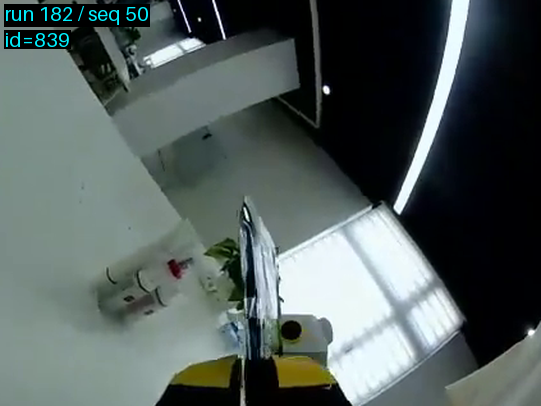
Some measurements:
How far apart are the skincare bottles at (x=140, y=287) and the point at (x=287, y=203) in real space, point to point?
about 2.73 metres
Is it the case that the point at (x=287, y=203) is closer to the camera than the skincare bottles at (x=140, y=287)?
nope
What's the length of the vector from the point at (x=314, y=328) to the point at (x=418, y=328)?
about 2.72 metres
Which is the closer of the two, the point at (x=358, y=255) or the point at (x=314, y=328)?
the point at (x=314, y=328)
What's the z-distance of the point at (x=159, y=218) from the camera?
about 0.95 metres
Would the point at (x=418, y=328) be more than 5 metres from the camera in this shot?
nope
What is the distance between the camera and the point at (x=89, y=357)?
about 0.23 metres
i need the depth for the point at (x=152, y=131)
about 2.59 metres
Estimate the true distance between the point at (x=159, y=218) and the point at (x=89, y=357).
about 0.77 metres
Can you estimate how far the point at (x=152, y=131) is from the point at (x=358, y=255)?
about 2.52 metres
